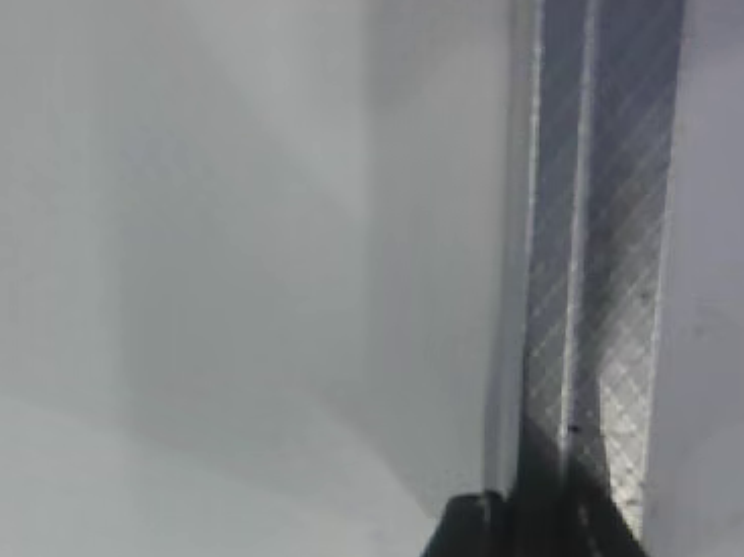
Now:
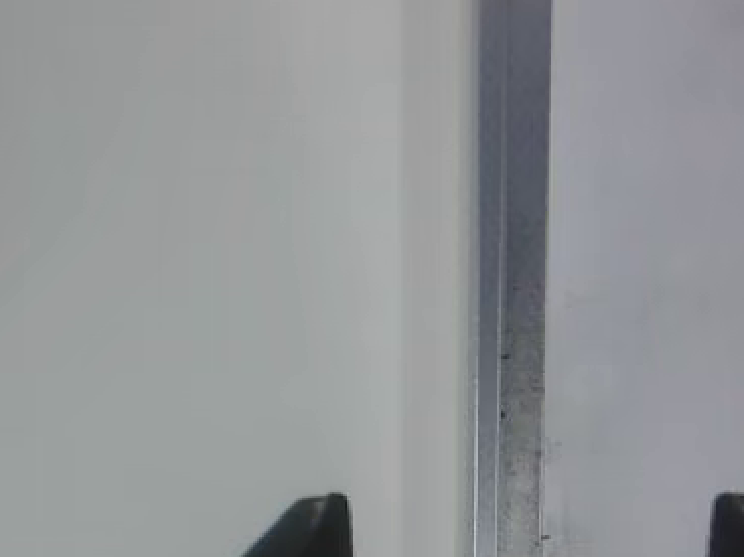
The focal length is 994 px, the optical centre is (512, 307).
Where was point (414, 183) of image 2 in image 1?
[417, 71]
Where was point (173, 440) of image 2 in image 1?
out of view
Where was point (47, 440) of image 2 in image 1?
out of view
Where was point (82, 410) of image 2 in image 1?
out of view
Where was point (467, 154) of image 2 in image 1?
[531, 13]
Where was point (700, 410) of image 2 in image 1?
out of view
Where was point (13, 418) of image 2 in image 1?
out of view
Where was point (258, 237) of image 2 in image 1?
[82, 178]
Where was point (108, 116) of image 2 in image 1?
out of view
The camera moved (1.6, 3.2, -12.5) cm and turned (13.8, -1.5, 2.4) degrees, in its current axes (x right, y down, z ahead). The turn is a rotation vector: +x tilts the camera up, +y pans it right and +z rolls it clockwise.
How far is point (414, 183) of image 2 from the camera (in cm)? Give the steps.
Match in image 1: (417, 71)
Lens distortion: small
Without the rotation = (417, 71) rotated by (-13.8, 1.5, -2.4) degrees = (441, 318)
Shift in y = 318 - 183 = 135 px
Pixels from centre = 318 - 307 = 11 px
Depth = (focal length * move down - pixels from centre * move ahead) / shift = (994 * 3.2 - 11 * (-12.5)) / 135 = (3180.8 - (-137.5)) / 135 = 3318.3 / 135 = 24.6 cm
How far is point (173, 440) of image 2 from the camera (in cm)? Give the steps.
Match in image 1: out of view, so can't triangulate
Depth: about 24.4 cm
